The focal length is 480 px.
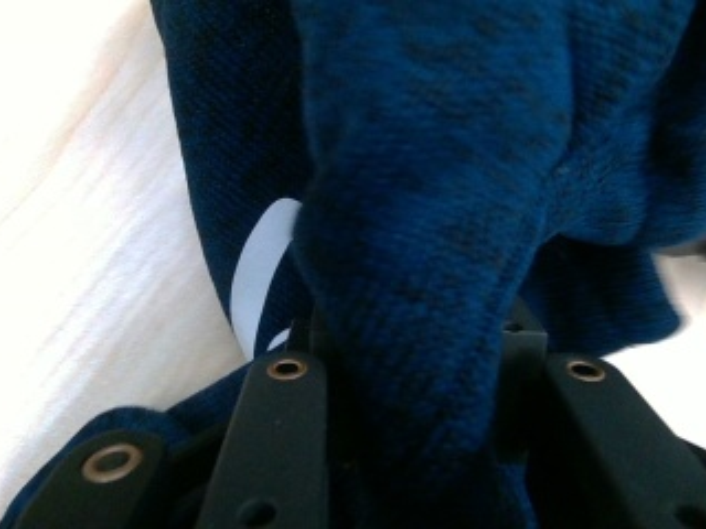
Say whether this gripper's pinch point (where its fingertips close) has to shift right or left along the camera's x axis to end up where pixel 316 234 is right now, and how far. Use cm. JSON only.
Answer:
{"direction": "left", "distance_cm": 1.8}

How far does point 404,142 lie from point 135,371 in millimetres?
115

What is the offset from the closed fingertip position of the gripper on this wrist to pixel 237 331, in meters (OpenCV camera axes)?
(-0.046, 0.012, 0.025)

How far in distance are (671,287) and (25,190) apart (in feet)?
0.799

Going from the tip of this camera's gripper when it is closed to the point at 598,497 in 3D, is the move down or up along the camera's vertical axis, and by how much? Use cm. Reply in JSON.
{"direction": "down", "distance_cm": 1.9}

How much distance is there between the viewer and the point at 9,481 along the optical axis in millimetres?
132

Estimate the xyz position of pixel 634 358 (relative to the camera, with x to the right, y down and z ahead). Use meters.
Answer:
(0.111, 0.037, 0.186)

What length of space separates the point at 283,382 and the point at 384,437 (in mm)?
18

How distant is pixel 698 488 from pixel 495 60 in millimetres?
63

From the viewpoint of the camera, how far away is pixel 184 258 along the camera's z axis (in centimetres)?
15.6

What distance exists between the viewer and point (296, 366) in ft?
0.251

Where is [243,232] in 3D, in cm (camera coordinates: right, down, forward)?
(-2.9, -0.9, 13.0)

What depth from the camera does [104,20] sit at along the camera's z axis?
0.170 metres

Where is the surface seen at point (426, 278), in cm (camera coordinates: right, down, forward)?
(1.1, 0.2, 7.3)

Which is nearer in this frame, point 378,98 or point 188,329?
point 378,98

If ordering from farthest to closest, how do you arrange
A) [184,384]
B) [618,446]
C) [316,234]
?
[184,384]
[316,234]
[618,446]

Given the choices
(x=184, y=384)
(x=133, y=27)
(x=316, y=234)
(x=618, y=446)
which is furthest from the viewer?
(x=133, y=27)

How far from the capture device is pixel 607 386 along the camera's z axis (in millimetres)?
70

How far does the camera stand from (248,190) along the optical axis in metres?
0.128

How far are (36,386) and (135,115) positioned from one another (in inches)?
3.60

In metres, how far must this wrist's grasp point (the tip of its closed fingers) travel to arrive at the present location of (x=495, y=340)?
0.040

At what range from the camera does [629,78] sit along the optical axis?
98 millimetres

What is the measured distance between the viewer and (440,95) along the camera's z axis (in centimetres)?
7.4

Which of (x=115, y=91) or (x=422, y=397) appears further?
(x=115, y=91)

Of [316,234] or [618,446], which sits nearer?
[618,446]

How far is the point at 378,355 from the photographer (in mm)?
74

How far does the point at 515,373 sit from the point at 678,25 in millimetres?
82
